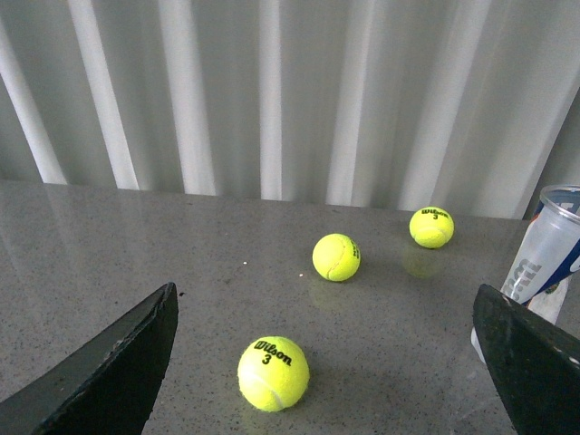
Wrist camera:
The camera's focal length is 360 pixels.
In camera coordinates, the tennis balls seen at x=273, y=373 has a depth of three hundred twenty-seven millimetres.
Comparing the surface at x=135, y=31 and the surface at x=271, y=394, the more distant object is the surface at x=135, y=31.
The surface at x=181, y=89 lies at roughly six hundred fourteen millimetres from the camera.
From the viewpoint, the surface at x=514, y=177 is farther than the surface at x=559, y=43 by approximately one hundred twenty-two millimetres.
